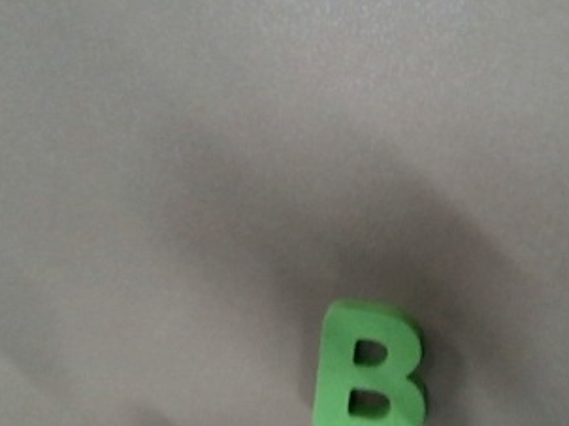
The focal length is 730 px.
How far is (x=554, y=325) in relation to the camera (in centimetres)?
16.2

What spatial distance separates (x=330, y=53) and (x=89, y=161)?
0.208 ft

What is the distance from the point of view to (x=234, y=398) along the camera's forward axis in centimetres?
18.1

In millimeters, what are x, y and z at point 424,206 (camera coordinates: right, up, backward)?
(32, 2, -164)

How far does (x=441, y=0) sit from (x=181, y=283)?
8.9 centimetres

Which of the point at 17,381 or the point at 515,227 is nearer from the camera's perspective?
the point at 515,227

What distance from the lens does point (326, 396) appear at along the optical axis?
16.9 centimetres

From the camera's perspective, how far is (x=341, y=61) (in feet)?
0.54

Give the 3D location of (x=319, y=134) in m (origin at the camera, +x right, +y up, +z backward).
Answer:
(0.008, 0.018, -0.167)

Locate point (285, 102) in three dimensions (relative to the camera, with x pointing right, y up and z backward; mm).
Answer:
(1, 25, -167)

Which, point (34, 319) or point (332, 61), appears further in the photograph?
point (34, 319)

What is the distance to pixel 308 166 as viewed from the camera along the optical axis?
16.8 cm

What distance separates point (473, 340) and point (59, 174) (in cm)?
10.6

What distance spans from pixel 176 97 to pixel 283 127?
2.6 cm

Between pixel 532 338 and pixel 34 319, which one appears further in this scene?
pixel 34 319

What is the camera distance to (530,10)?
0.15 meters

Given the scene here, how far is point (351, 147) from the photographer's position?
0.17 meters

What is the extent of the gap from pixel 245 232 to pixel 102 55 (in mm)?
53

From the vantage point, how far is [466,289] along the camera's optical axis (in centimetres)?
16.5

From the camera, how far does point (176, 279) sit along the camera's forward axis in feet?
0.59

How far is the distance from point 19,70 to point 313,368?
0.328ft
